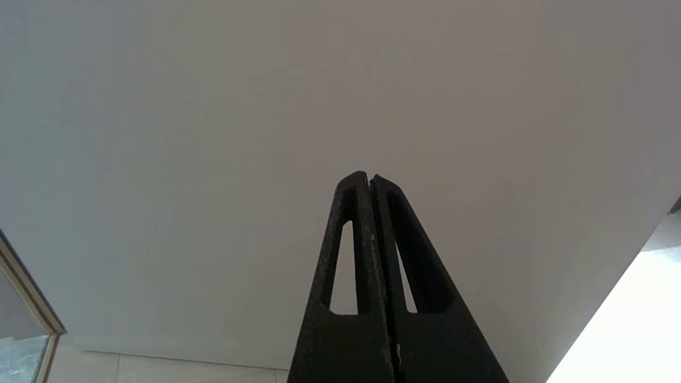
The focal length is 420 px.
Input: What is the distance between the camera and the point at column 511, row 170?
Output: about 504 mm
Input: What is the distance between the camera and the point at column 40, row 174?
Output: about 566 mm
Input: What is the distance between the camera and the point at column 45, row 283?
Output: about 732 mm
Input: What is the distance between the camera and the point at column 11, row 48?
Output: about 453 mm
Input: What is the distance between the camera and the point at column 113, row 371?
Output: about 854 mm
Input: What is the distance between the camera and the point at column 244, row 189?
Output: about 558 mm
